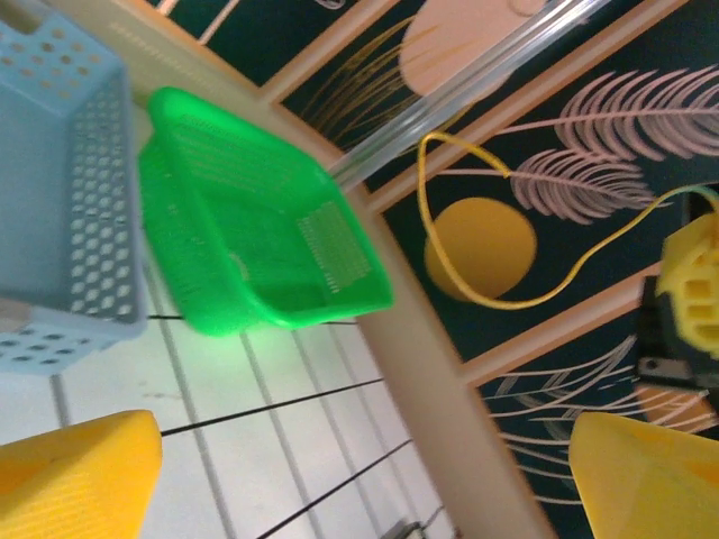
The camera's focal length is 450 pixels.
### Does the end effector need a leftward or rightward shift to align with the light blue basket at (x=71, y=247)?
Pretty sure it's left.

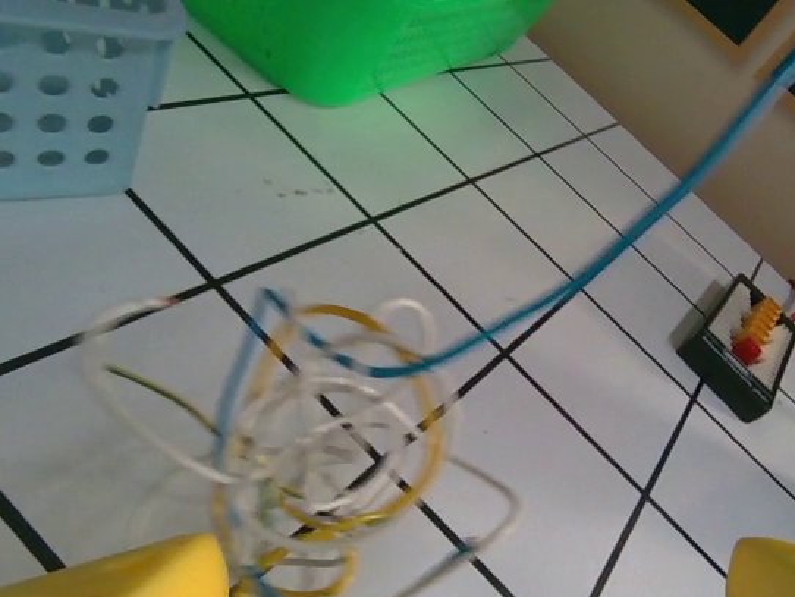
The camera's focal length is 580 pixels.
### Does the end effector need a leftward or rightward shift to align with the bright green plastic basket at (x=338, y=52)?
Pretty sure it's left.

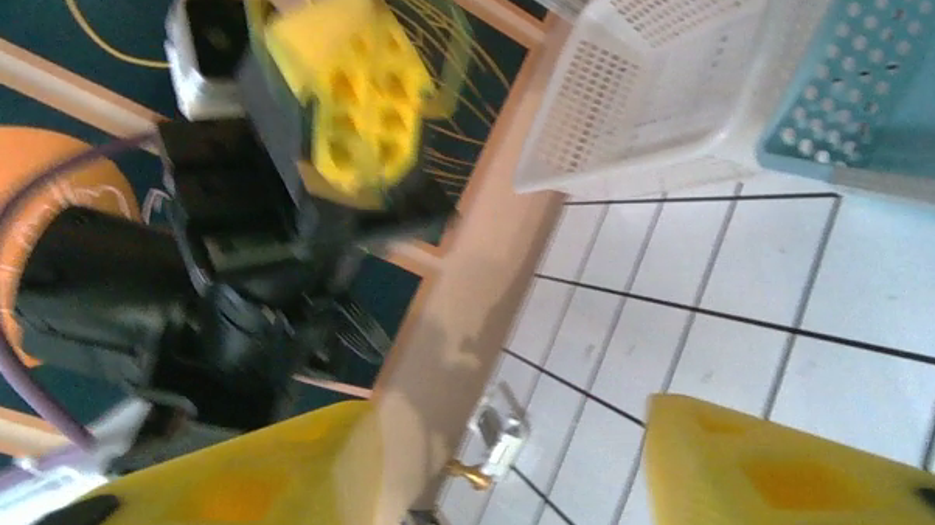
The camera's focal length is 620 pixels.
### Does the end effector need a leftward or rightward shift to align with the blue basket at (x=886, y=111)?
Pretty sure it's right.

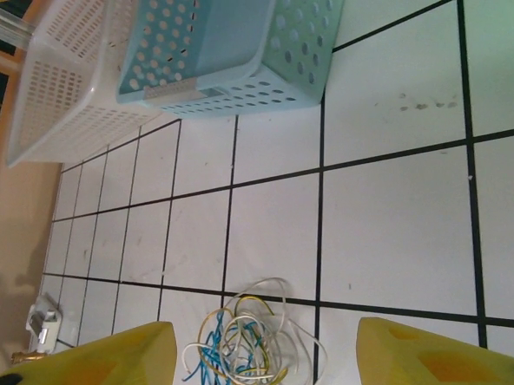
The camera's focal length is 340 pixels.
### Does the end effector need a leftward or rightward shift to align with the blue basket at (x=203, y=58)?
Pretty sure it's left.

